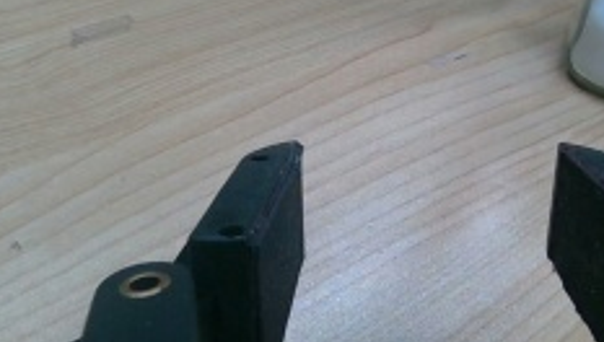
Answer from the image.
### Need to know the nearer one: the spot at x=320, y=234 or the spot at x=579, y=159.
the spot at x=579, y=159

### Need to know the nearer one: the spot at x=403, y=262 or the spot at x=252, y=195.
the spot at x=252, y=195

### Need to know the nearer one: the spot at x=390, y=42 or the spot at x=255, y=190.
the spot at x=255, y=190

